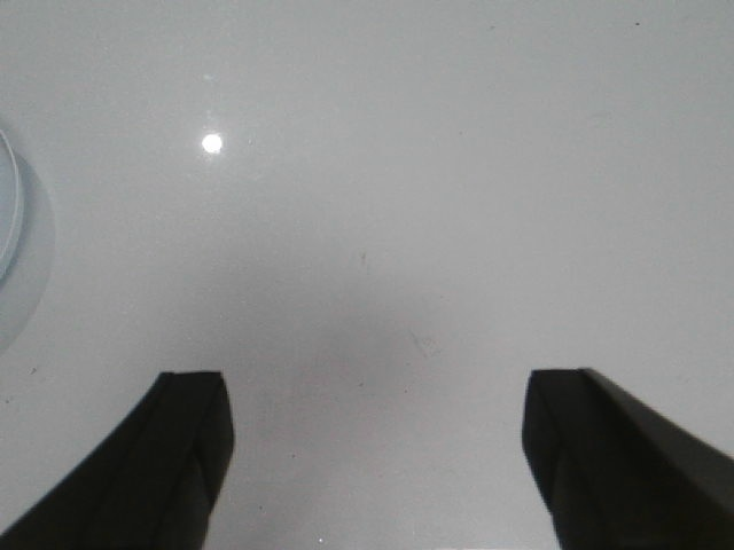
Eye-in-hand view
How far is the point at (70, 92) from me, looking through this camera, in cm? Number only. 38.1
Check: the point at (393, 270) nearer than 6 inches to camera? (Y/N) N.
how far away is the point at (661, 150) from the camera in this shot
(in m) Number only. 0.363
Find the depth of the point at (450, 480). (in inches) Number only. 12.0
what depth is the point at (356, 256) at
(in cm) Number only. 34.4
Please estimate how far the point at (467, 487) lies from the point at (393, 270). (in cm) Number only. 12.7
